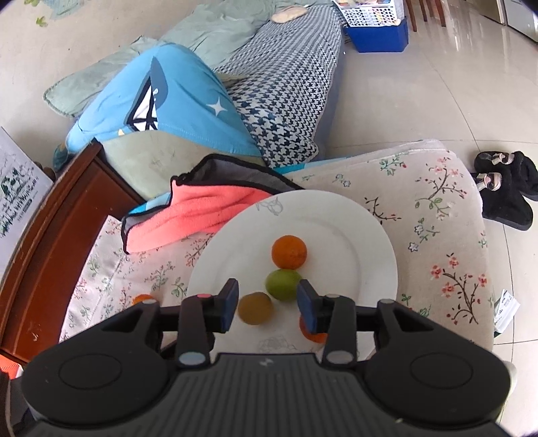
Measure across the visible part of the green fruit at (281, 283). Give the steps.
Actual size ≈ 2.6 cm
Endpoints: (277, 299), (286, 269)
Size in pixels = sqrt((286 - 277)^2 + (299 - 269)^2) = 31 px
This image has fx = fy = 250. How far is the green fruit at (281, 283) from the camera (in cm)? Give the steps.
Depth = focal length * actual size / size in pixels = 250 * 2.6 / 31 = 21.0 cm
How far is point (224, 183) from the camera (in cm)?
31.1
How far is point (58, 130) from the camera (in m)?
0.568
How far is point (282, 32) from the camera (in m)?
0.863
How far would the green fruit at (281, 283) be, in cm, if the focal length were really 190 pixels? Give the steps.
Depth = focal length * actual size / size in pixels = 190 * 2.6 / 31 = 15.9 cm
